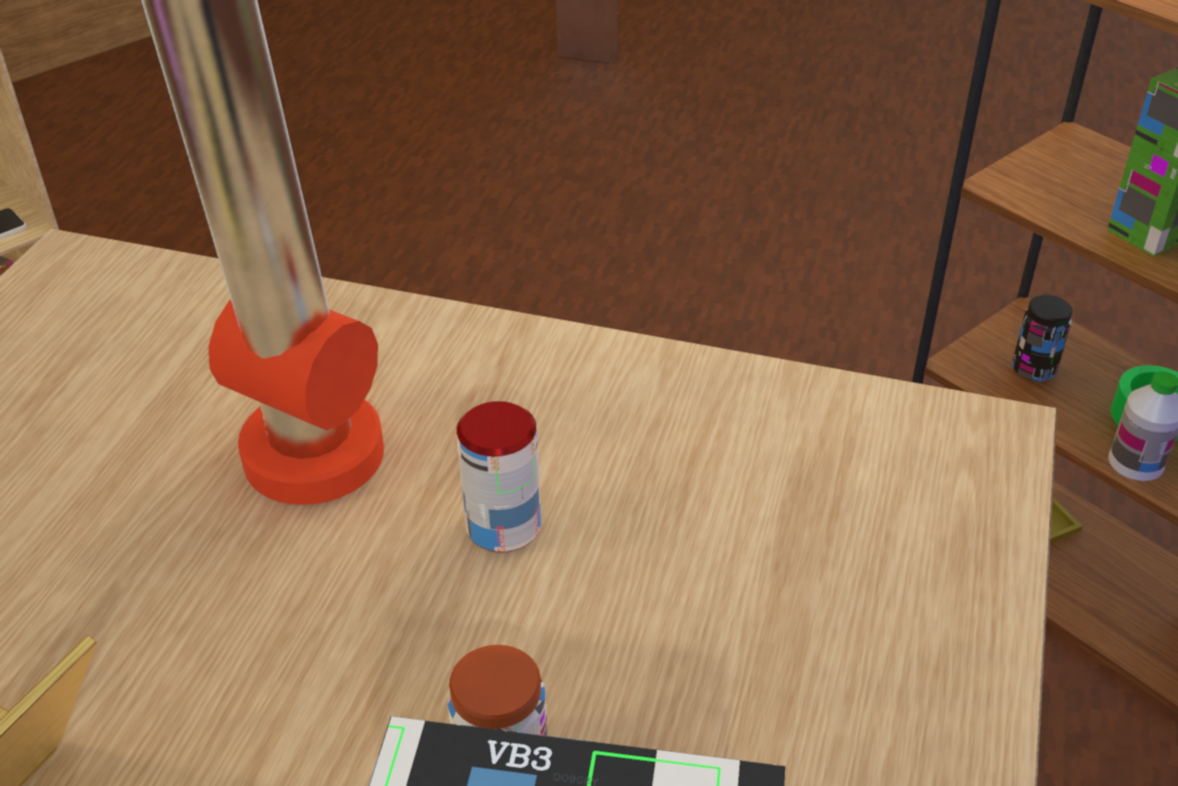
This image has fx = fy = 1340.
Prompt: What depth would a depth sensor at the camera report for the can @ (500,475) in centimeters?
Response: 108.6 cm.

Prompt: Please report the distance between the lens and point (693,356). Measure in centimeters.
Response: 134.9 cm.

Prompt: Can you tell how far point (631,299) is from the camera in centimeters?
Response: 255.1 cm.

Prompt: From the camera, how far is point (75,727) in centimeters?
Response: 102.0 cm.

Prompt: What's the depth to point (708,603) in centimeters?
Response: 110.7 cm.

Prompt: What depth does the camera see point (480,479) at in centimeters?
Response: 109.3 cm.

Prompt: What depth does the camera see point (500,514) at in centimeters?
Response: 111.6 cm.

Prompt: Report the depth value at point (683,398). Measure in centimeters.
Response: 130.1 cm.

